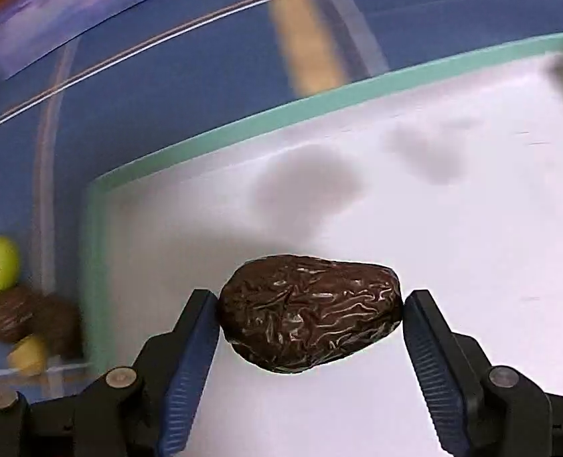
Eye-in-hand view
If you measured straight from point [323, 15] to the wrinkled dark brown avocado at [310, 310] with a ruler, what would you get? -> It's about 8.3 in.
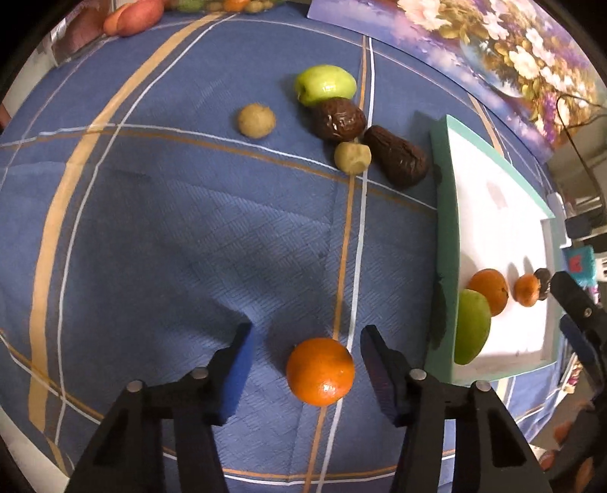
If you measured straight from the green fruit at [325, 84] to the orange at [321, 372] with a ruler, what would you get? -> It's about 7.1 in.
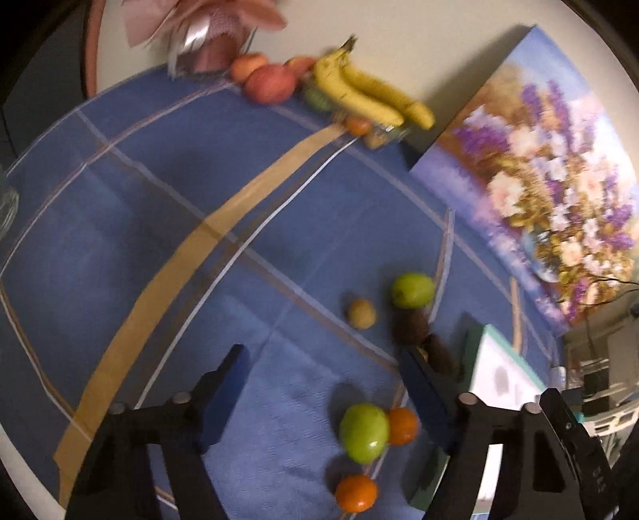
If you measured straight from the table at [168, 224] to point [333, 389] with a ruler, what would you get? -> It's about 7.9 in.
